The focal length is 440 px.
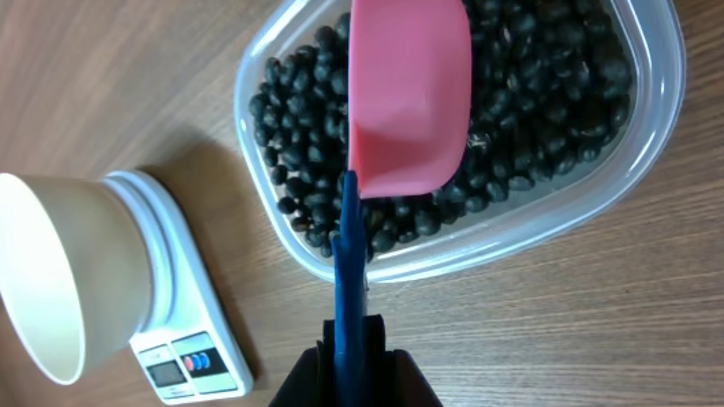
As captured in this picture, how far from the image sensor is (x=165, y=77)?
13.86 inches

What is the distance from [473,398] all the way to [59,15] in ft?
1.646

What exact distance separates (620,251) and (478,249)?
0.266 ft

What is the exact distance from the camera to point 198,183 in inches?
13.95

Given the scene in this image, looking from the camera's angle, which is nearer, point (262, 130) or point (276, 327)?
point (262, 130)

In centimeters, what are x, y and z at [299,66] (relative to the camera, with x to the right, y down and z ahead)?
(-2.6, -5.7, 18.3)

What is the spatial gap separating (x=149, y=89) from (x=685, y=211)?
37.5cm

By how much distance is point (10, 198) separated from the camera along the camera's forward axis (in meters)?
0.354

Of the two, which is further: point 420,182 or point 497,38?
point 497,38

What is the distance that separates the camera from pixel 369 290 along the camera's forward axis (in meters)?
0.276

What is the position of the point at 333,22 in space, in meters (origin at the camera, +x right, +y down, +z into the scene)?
(-0.011, -0.073, 0.178)

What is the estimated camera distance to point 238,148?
0.318m

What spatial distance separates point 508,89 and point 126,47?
34.1 cm

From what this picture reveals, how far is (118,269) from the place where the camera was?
0.313 metres

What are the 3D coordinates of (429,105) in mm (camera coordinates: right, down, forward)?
(20, -28, 130)

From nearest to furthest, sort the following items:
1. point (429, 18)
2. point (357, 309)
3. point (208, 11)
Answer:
point (357, 309) → point (429, 18) → point (208, 11)

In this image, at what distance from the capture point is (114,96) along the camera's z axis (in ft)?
1.324

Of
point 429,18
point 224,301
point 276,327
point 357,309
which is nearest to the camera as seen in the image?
point 357,309

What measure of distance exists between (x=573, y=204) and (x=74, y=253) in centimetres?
29.8

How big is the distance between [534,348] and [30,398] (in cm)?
94.4

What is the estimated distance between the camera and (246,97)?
19.7cm

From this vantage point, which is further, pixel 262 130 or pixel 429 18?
pixel 262 130

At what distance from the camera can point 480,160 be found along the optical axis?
175mm
